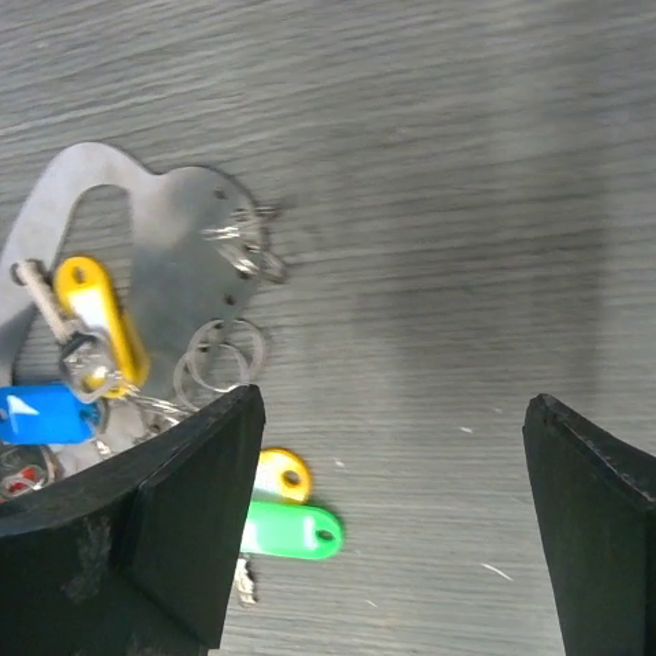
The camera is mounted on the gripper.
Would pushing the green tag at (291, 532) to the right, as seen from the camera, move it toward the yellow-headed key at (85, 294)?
no

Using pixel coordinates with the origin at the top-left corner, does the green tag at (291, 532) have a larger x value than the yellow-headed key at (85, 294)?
yes

